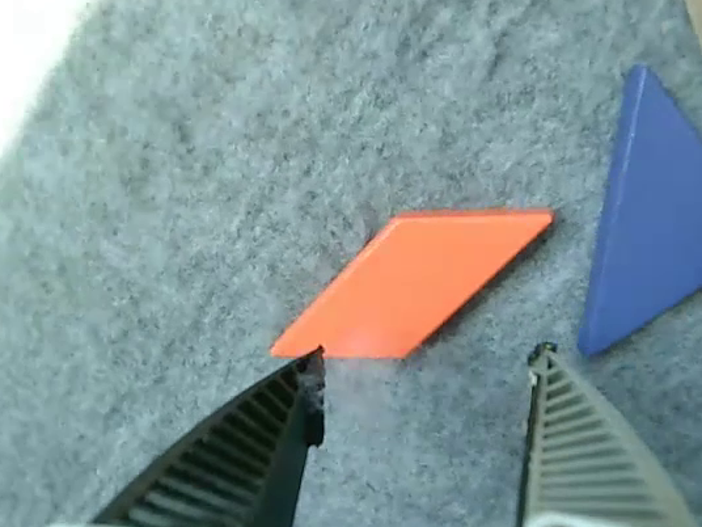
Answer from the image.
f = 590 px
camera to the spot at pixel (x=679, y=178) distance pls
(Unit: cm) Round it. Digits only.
12
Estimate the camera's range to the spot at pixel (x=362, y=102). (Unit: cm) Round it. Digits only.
14
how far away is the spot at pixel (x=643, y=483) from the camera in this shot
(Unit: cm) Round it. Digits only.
8
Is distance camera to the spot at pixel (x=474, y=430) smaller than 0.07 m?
No
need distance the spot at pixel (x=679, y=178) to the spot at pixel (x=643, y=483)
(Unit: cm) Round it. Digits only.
7
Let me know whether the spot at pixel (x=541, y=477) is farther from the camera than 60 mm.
Yes
